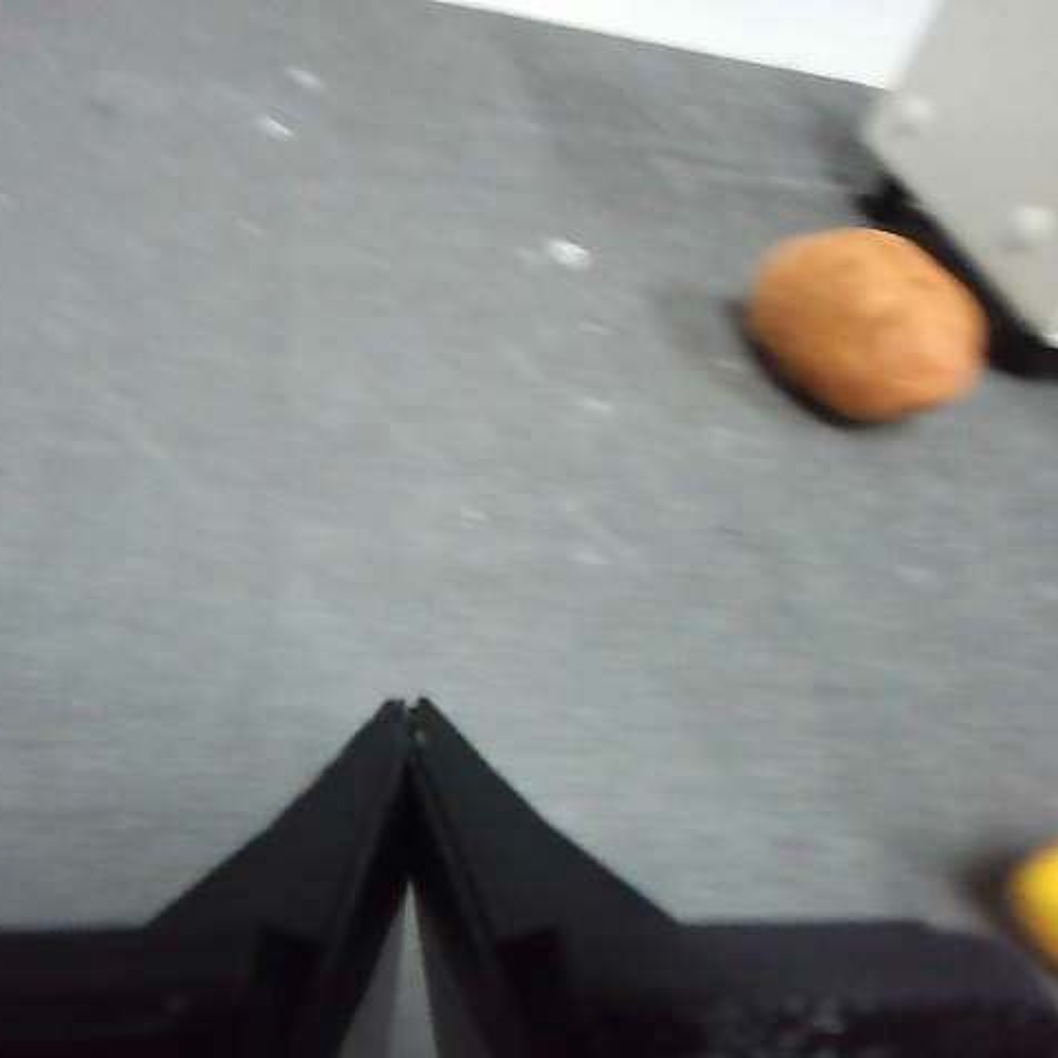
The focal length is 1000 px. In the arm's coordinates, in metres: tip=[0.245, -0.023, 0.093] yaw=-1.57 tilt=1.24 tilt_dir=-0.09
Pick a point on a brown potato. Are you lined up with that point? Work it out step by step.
Brown potato: pixel (862, 320)
Spot straight below the gripper: (298, 1056)
Error right in the picture: about 0.170 m
Error up in the picture: about 0.237 m
Picture right, in the arm's axes = (cos(yaw), sin(yaw)) = (cos(-1.57), sin(-1.57)) = (0.001, -1.000)
Picture up, in the arm's axes = (-sin(yaw), cos(yaw)) = (1.000, 0.001)
Move = error right * picture right + error up * picture up = 0.170 * (0.001, -1.000) + 0.237 * (1.000, 0.001) = (0.237, -0.170) m
Goal = tip + move = (0.245, -0.023) + (0.237, -0.170) = (0.482, -0.193) m
Length of the move = sqrt(0.237^2 + (-0.170)^2) = 0.292 m
Lined up (within 0.02 m)? 0.292 >= 0.02, so no
